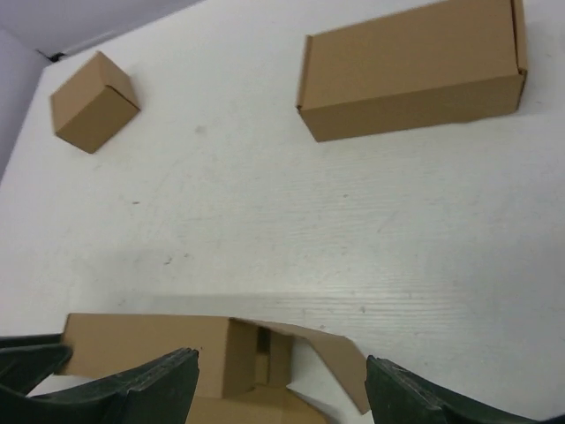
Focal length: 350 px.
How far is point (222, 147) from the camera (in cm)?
40.1
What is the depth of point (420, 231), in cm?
27.3
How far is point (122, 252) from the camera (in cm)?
42.0
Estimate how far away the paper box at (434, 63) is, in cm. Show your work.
True size ≈ 16.6 cm
Edges: (301, 81), (525, 51)
Apparent size = √((525 − 301)² + (81 − 51)²) = 226 px
Depth = focal length × true size ÷ apparent size = 350 × 16.6 ÷ 226 = 25.7 cm
